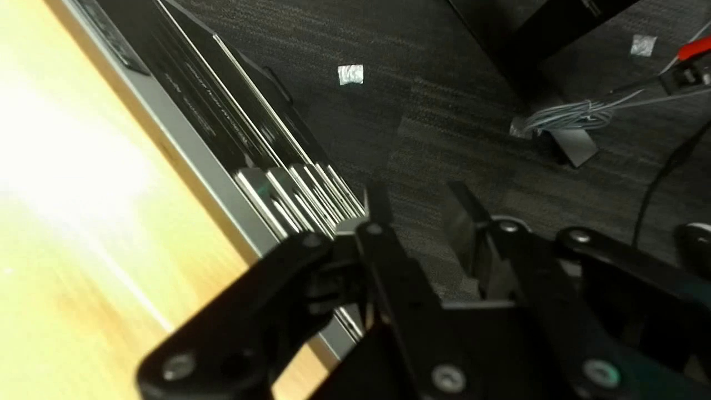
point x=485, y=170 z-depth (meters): 1.04
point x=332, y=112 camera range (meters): 1.06
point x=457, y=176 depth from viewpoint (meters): 1.04
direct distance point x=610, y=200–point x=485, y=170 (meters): 0.32
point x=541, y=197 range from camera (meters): 1.03
